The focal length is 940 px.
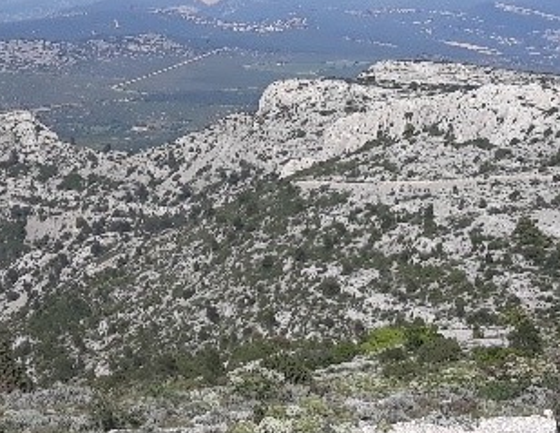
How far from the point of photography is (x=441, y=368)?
2720 centimetres

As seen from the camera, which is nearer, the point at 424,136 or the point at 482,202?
the point at 482,202

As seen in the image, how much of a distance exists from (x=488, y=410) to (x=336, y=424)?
180 inches

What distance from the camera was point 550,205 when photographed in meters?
55.0

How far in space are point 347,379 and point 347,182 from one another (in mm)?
43183

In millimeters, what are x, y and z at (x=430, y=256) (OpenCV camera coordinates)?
(7832, 2156, 51407)

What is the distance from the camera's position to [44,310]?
6746 cm

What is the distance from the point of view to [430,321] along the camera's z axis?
4346cm

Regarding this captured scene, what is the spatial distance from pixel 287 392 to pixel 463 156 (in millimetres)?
48668

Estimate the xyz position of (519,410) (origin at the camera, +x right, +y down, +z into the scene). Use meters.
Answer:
(4.93, 4.07, 20.43)

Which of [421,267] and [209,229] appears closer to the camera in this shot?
[421,267]

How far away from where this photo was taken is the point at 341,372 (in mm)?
28176

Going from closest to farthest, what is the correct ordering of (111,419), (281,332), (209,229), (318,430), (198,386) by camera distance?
1. (318,430)
2. (111,419)
3. (198,386)
4. (281,332)
5. (209,229)

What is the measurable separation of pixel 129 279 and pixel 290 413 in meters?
52.6

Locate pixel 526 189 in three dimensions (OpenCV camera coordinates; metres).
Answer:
(14.48, -1.56, 58.75)

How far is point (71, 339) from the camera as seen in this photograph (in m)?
57.5

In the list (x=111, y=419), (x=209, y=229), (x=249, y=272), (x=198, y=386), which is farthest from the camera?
(x=209, y=229)

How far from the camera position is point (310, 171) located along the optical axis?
78655 mm

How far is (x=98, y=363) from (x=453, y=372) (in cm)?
2832

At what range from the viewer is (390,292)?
47.9 m

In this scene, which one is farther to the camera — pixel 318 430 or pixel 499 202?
pixel 499 202

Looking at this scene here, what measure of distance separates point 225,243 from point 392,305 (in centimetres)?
2065

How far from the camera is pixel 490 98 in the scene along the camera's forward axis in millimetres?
76032
